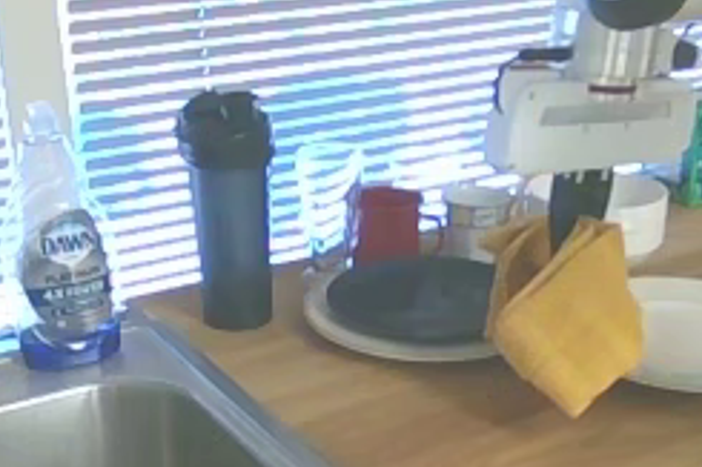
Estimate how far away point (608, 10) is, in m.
0.758
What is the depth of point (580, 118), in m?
0.908
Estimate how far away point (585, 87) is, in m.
0.895
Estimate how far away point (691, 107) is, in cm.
95.1
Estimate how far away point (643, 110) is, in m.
0.936
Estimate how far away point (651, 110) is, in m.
0.941
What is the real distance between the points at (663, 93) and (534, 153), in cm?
13.2
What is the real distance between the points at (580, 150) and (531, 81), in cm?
8.0
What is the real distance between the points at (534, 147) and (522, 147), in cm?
1.1
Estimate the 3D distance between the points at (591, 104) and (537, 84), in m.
0.062
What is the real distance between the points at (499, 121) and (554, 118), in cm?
4.5
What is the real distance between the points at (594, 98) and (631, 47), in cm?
5.1
